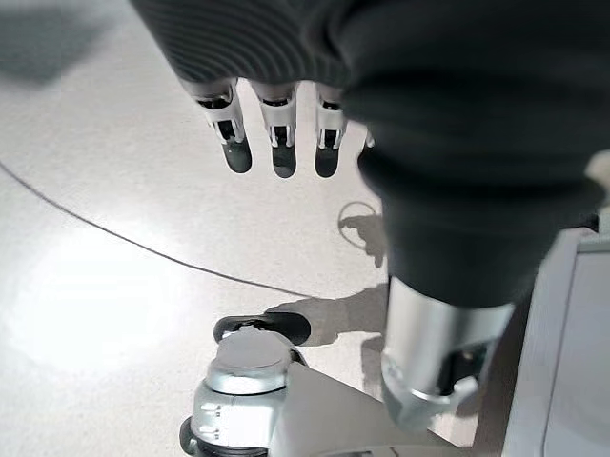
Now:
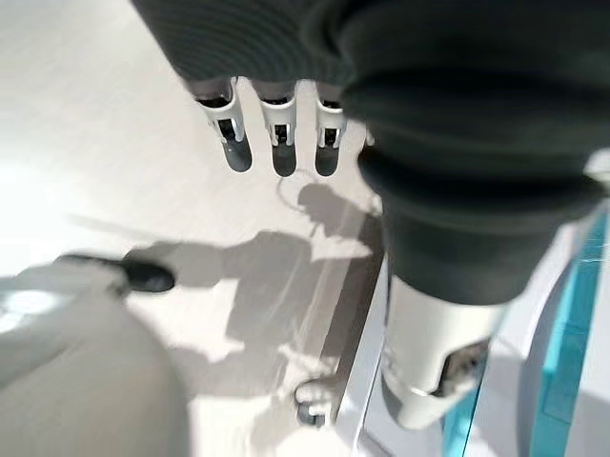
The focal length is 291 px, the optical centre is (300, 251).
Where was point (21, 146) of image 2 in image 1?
[192, 223]
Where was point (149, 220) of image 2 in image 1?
[285, 280]
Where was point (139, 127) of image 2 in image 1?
[277, 198]
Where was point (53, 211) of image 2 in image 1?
[213, 277]
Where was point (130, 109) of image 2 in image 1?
[270, 184]
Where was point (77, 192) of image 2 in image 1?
[231, 259]
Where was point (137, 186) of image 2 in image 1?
[276, 249]
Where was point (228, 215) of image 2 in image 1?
[352, 271]
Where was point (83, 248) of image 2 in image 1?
[234, 308]
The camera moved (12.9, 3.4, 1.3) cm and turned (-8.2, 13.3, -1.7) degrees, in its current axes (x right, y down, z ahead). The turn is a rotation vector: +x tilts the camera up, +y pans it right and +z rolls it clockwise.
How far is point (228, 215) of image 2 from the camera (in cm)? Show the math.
Same point in image 1: (352, 271)
Lens distortion: small
Corrected for the turn = (352, 271) rotated by (8.2, -13.3, 1.7) degrees = (284, 230)
Disparity in x = 284 − 228 = 56 px
Pixels from centre = 284 − 300 = -16 px
Depth = (focal length × move right − pixels from centre × move ahead) ÷ disparity = (291 × 12.9 − (-16) × 1.3) ÷ 56 = (3753.9 − (-20.8)) ÷ 56 = 3774.7 ÷ 56 = 67.4 cm
